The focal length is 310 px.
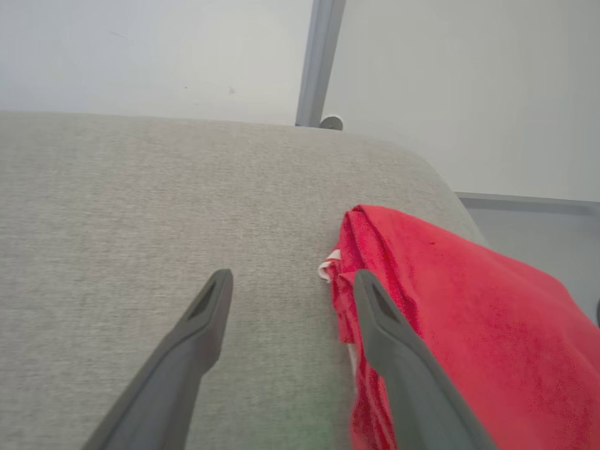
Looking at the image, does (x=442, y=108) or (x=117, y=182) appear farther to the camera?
(x=442, y=108)

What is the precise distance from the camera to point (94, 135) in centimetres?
27.0

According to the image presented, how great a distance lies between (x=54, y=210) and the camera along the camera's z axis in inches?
7.75

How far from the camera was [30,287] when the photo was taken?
0.16 m

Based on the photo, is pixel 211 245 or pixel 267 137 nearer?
pixel 211 245

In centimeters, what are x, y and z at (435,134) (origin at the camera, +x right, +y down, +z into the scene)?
(27.3, -18.2, 62.6)

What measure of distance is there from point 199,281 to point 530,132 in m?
0.76

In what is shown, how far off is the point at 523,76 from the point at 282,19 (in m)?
0.46

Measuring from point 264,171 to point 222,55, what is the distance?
0.854 ft

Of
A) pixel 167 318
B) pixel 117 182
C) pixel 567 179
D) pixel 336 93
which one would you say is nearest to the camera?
pixel 167 318

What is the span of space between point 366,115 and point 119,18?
1.334 feet

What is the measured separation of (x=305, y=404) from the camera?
6.04 inches

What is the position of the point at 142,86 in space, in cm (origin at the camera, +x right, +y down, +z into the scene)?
(-23.1, -20.4, 43.8)

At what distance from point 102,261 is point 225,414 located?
0.374ft

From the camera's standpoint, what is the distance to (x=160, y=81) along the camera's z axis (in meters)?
0.44

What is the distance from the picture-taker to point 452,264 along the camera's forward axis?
0.18 meters

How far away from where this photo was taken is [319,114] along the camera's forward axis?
532 mm

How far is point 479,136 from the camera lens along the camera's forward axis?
0.65 meters

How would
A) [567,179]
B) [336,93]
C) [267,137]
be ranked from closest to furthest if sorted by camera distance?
[267,137] < [336,93] < [567,179]

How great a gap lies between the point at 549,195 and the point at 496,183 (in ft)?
0.61

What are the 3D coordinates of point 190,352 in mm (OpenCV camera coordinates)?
(-27, 32, 76)

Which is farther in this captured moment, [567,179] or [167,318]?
[567,179]

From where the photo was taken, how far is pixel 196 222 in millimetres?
216
